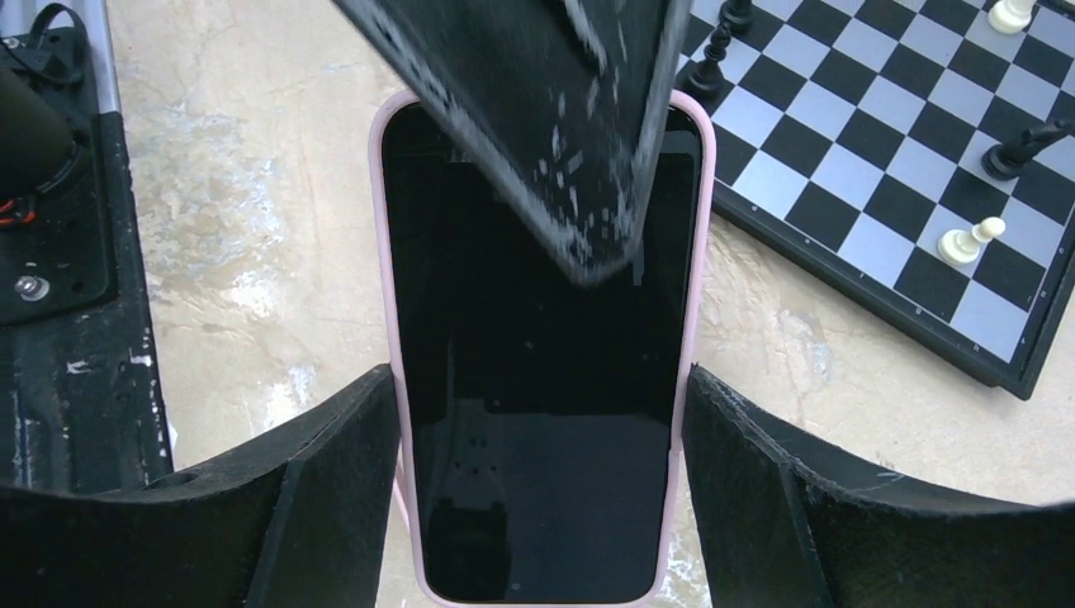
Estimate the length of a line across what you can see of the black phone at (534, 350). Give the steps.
True span ~ 7.3 cm
Edge pixels: (394, 351), (692, 349)
Span in pixels = sqrt((692 - 394)**2 + (351 - 349)**2) = 298 px
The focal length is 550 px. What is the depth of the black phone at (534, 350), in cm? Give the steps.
Distance = focal length * true span / span in pixels = 550 * 7.3 / 298 = 13.5 cm
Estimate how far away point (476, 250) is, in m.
0.125
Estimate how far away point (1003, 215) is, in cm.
33.1
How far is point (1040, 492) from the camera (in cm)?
29.2
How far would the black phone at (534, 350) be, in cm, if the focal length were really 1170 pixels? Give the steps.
Distance = focal length * true span / span in pixels = 1170 * 7.3 / 298 = 28.7 cm
